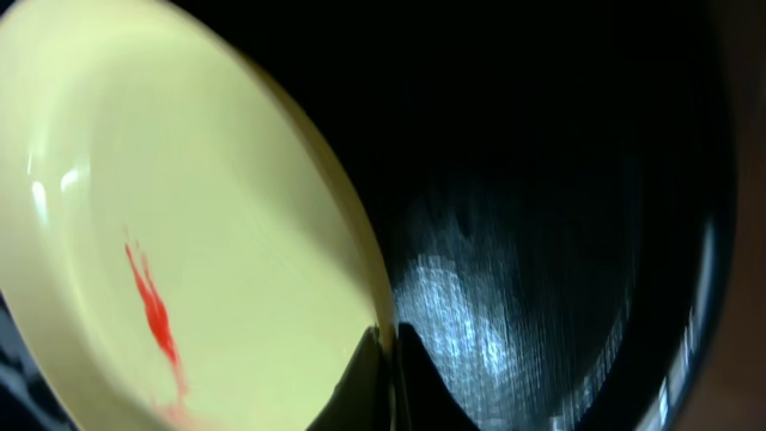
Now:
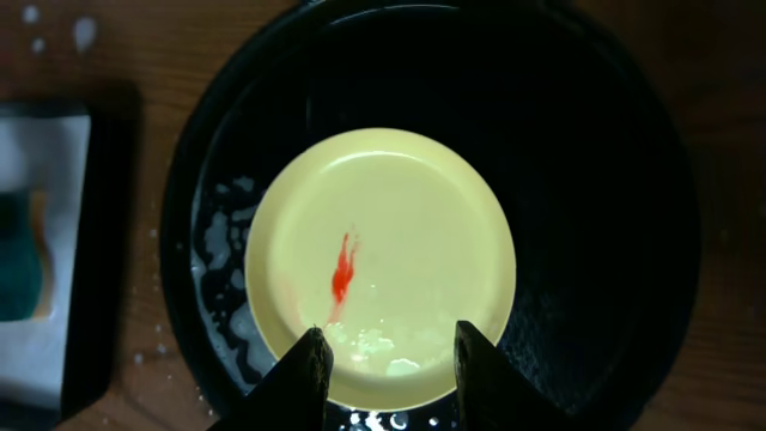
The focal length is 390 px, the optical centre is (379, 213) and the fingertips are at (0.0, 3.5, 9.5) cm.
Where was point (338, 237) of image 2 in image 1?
[121, 255]
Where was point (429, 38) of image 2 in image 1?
out of view
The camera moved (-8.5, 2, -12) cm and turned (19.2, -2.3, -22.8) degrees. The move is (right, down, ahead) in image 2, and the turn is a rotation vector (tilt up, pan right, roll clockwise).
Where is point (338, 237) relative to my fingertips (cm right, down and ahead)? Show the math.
Same point in image 1: (121, 255)
Lens distortion: small
Without the rotation = (121, 255) rotated by (-19.2, 2.3, 22.8) degrees = (109, 282)
Parallax in x = 109 - 338 = -229 px
Pixels from centre = 109 - 379 = -270 px
Depth = (focal length * move right - pixels from centre * move ahead) / parallax = (390 * (-8.5) - (-270) * (-12)) / (-229) = (-3315 - 3240) / (-229) = -6555 / (-229) = 28.6 cm
Right of the camera = (x - centre x) * depth / focal length = (338 - 379) * 28.6 / 390 = -3.0 cm
Down from the camera = (y - centre y) * depth / focal length = (237 - 213) * 28.6 / 390 = 1.8 cm
From the fingertips = (right, down, depth) - fingertips = (-3.0, 1.8, 28.6) - (0.0, 3.5, 9.5) = (-3.0, -1.7, 19.1) cm
Between the fingers? no
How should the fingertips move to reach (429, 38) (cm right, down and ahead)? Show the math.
Same point in image 1: out of view, so can't triangulate
Estimated depth ~ 27.6 cm
Right of the camera = (x - centre x) * depth / focal length = (429 - 379) * 27.6 / 390 = 3.5 cm
Down from the camera = (y - centre y) * depth / focal length = (38 - 213) * 27.6 / 390 = -12.4 cm
From the fingertips = (right, down, depth) - fingertips = (3.5, -12.4, 27.6) - (0.0, 3.5, 9.5) = (3.5, -15.9, 18.1) cm
Between the fingers? no
